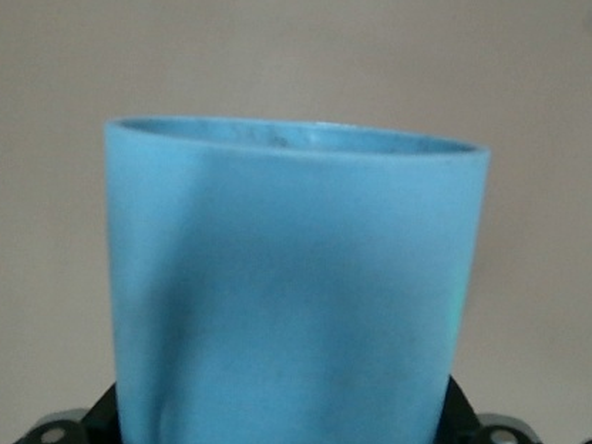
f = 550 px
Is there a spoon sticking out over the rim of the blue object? No, there is no spoon.
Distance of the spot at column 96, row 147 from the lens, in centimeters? Around 56.4 centimeters
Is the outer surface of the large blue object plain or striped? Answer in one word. Plain
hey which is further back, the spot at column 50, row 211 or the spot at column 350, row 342 The spot at column 50, row 211
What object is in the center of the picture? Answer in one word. Cup
